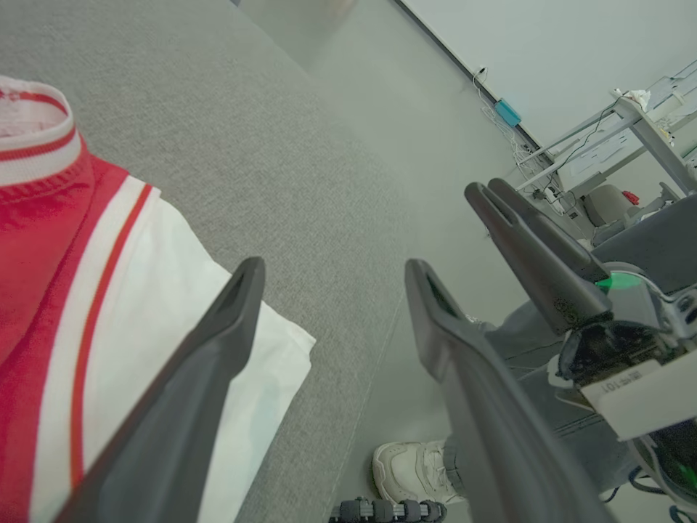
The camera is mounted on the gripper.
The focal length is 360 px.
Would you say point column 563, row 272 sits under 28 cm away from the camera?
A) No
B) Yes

B

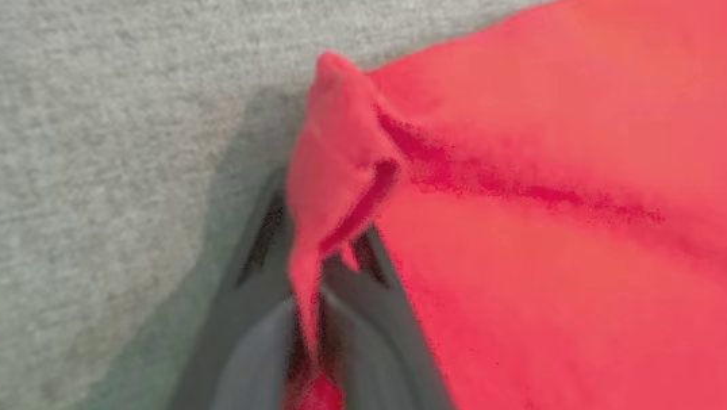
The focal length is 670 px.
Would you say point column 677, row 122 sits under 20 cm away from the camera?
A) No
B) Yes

B

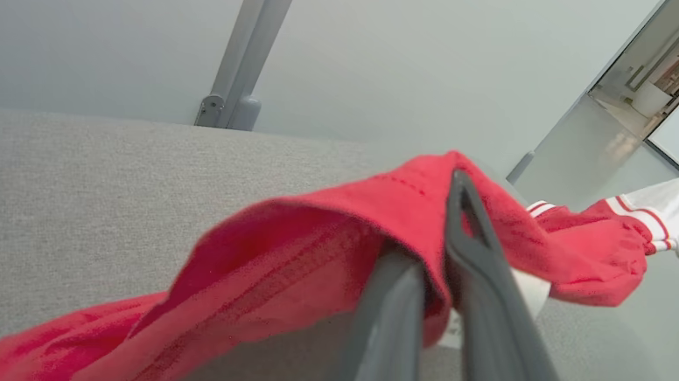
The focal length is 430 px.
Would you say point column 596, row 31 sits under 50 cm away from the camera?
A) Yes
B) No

B

